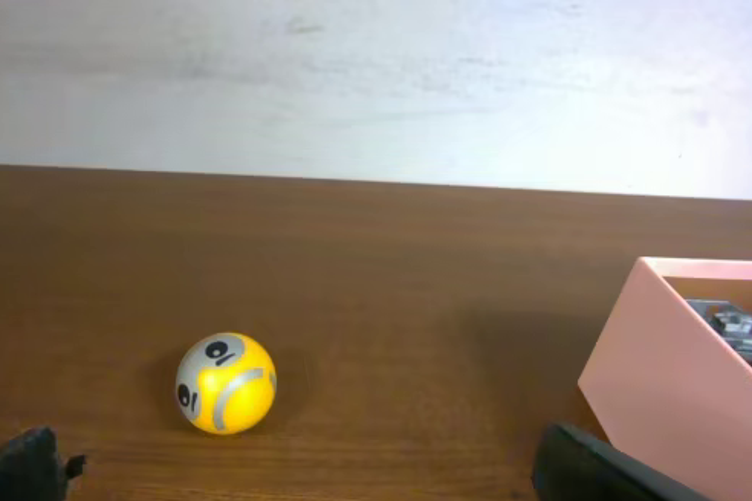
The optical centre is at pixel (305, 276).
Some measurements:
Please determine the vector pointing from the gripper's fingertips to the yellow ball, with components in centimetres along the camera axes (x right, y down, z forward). (-4.1, 1.9, 17.3)
